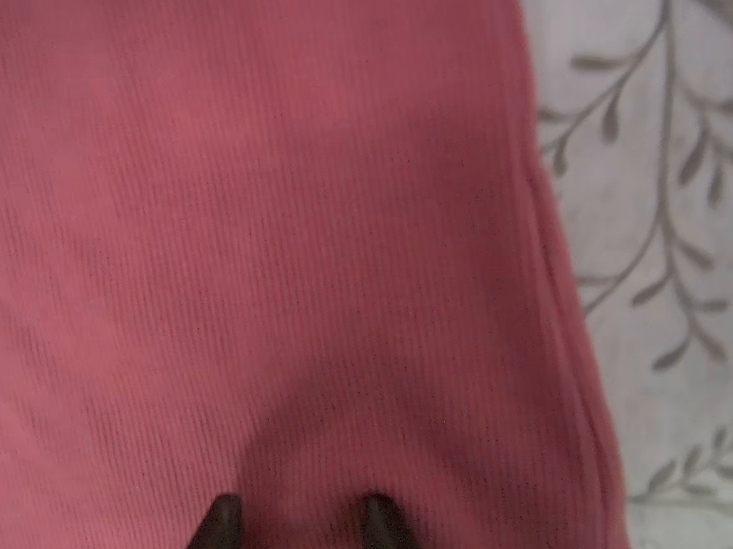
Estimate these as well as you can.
Point column 21, row 515 has a depth from the camera of 0.10 meters.
Point column 418, row 391 has a depth from the camera of 0.09 meters.
Point column 286, row 4 has a depth from the camera of 0.08 meters.
Point column 583, row 438 has a depth from the camera of 0.09 meters.
Point column 214, row 284 has a depth from the camera of 0.09 meters.
